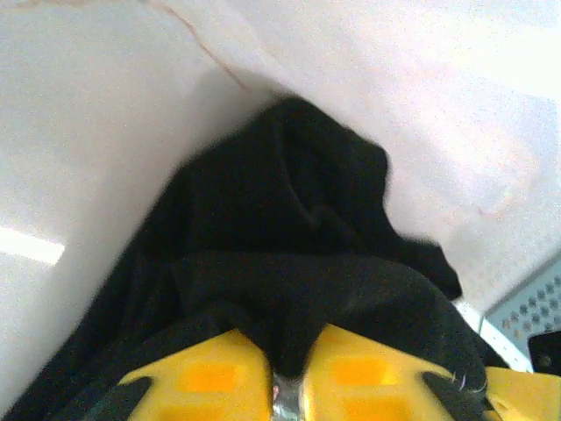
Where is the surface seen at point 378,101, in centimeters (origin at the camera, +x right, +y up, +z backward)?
(4.1, 4.5, -14.4)

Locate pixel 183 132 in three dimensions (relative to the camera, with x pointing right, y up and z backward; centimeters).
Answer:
(-3.1, 2.5, -11.1)

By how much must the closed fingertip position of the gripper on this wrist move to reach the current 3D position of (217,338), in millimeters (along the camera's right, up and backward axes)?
(-16, 5, 15)

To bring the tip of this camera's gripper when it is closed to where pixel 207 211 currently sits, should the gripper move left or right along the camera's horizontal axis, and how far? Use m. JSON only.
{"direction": "left", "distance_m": 0.028}

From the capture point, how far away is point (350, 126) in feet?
0.47

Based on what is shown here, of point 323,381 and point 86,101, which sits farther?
point 86,101

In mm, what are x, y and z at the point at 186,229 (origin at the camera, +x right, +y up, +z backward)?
(-35, -7, -128)

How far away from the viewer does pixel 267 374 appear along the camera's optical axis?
0.07 m

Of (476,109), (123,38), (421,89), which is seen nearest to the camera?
(123,38)

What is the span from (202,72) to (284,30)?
29mm

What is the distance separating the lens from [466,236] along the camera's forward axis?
0.27m

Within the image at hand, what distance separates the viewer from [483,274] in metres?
0.35

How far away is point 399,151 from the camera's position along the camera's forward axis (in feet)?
0.56

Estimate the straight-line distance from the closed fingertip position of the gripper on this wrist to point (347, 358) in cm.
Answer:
2.6

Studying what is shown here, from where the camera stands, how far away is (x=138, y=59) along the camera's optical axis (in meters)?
0.09

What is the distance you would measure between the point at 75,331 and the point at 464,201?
236mm

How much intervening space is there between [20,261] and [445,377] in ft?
0.41

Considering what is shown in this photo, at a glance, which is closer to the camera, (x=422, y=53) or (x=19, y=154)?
(x=19, y=154)

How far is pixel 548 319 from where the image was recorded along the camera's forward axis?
1.368 ft

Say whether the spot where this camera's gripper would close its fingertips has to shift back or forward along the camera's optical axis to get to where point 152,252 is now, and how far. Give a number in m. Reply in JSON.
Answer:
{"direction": "forward", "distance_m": 0.035}

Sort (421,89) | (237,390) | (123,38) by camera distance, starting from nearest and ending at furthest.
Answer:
(237,390)
(123,38)
(421,89)

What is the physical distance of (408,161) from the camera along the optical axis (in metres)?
0.18

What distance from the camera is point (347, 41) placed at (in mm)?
120

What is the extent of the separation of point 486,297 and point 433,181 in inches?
11.23

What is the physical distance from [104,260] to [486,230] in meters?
0.28

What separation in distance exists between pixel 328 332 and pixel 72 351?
113mm

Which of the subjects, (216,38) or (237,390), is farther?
(216,38)
